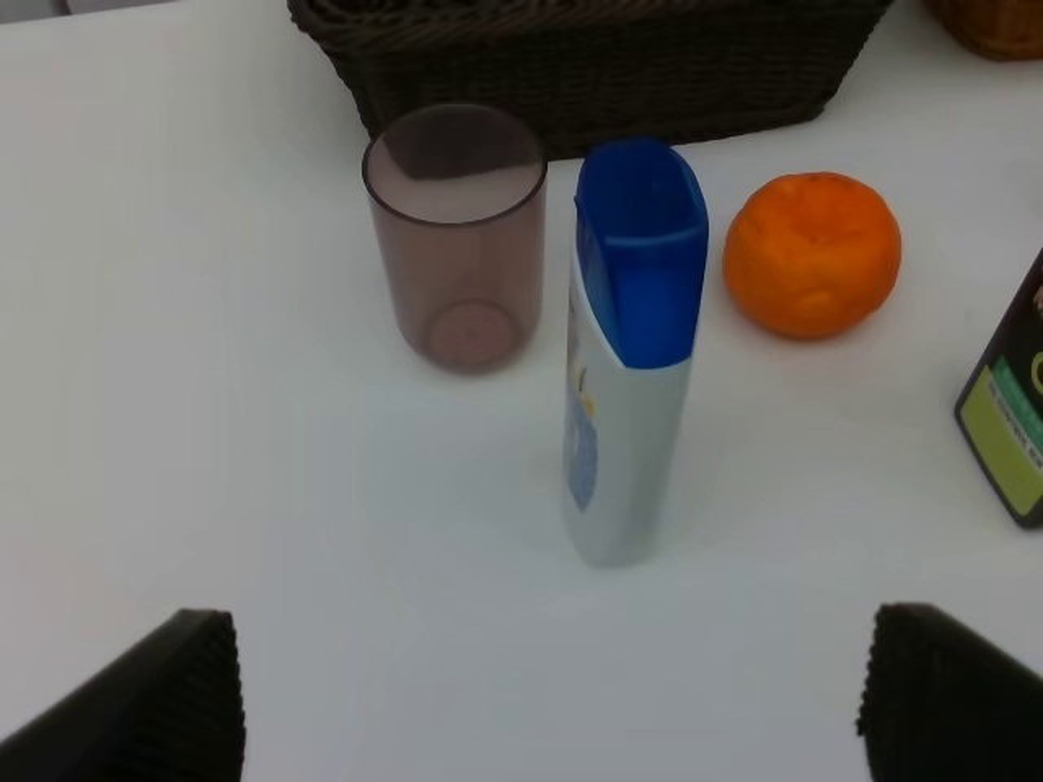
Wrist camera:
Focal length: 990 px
Output the position of the mauve cup relative to the camera: x, y, z in inches, axes x forward, y left, z up. Answer: (16.1, 1.1, 3.4)
Where in 3D space is the white blue-capped bottle, relative to the camera? Use the camera axes x forward, y left, z up and give the answer in inches. Answer: (10.1, -1.2, 1.6)
